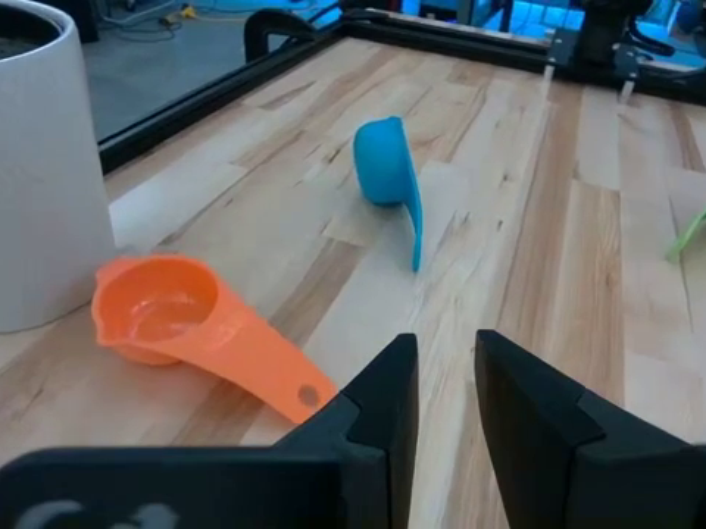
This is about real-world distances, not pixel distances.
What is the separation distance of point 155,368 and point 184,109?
0.301 metres

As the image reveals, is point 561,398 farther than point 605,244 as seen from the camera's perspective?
No

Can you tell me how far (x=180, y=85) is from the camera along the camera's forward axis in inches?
106.08

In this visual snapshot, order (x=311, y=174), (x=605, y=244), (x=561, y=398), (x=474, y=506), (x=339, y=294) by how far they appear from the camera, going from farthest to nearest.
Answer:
(x=311, y=174), (x=605, y=244), (x=339, y=294), (x=474, y=506), (x=561, y=398)

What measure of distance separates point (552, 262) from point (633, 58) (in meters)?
0.474

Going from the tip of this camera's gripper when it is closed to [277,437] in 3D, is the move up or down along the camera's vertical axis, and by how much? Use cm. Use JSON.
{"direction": "down", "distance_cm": 6.2}

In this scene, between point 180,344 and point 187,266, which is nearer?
point 180,344

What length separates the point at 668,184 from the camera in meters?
0.428

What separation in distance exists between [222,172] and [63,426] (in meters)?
0.236

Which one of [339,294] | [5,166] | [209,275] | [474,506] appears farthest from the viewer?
[339,294]

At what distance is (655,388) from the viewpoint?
0.249 m

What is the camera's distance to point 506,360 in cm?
8.4

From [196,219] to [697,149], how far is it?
524 millimetres

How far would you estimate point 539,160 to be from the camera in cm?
45.1

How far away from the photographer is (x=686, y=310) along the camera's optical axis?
0.297m

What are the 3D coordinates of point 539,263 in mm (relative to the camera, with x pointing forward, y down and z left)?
(332, -1, -134)

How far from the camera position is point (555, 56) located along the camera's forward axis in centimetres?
63.2

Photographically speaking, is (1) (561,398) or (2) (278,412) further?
(2) (278,412)

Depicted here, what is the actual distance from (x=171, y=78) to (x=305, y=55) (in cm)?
244.8

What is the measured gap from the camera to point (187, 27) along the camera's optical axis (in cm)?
353.0

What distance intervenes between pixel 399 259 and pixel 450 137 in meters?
0.210

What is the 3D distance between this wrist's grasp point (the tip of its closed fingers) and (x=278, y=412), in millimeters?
154

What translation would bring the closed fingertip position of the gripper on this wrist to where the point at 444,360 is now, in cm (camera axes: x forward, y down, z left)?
(15.7, 3.4, -3.1)

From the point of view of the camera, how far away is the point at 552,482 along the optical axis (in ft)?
0.202

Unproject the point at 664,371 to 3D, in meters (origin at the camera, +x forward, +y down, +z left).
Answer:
(0.259, 0.062, -0.182)

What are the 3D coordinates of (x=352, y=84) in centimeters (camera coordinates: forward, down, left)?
(58.1, -21.8, 0.0)

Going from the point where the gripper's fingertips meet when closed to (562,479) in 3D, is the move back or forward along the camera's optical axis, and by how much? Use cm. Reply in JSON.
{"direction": "back", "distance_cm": 4.9}
